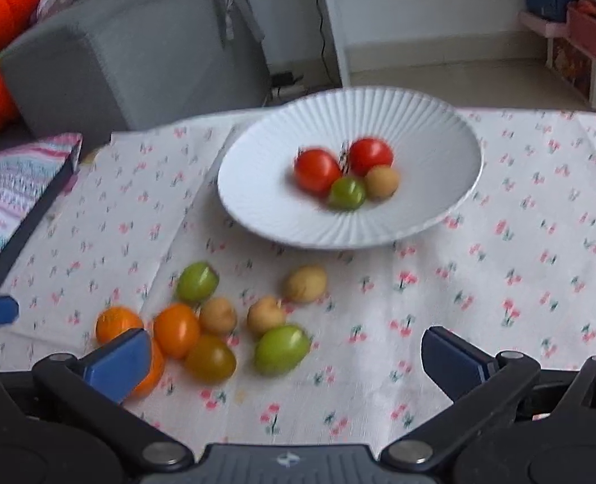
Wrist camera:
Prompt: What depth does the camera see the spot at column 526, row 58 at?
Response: Approx. 1183 millimetres

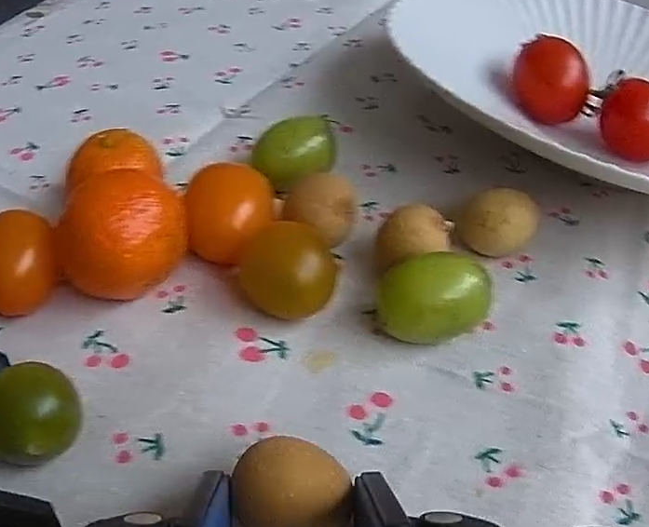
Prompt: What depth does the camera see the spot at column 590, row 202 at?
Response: Approx. 274 millimetres

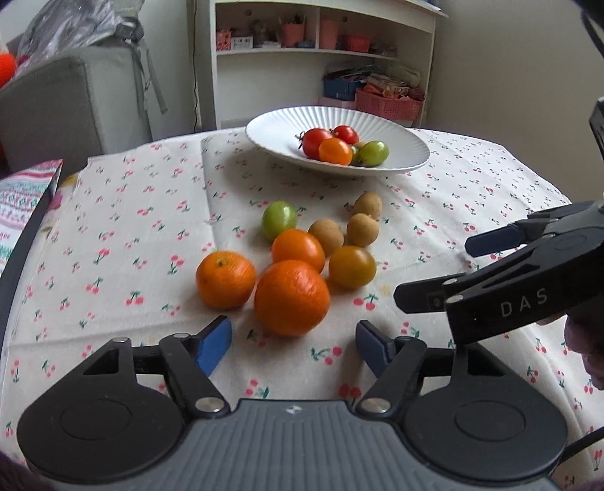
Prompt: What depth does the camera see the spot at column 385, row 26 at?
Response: Approx. 1020 millimetres

